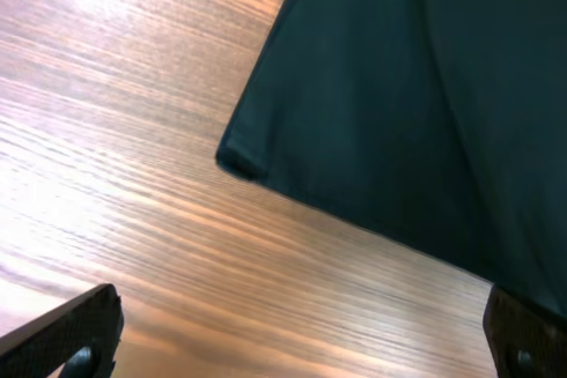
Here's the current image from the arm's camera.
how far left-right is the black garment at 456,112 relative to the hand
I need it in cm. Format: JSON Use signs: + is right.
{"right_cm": 10.8}

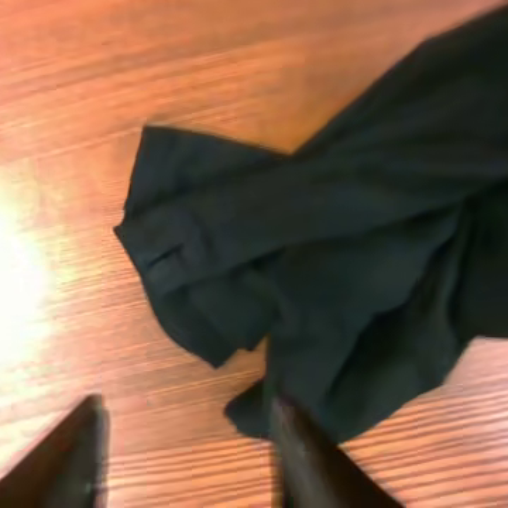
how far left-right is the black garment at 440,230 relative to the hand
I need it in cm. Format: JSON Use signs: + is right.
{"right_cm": 17.0}

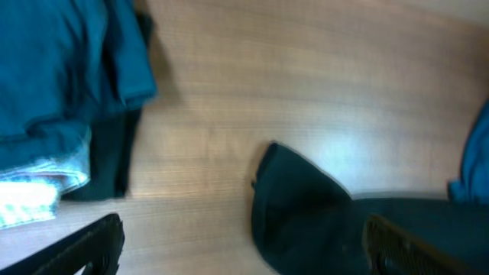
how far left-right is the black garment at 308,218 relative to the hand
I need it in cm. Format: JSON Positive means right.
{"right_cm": 10.0}

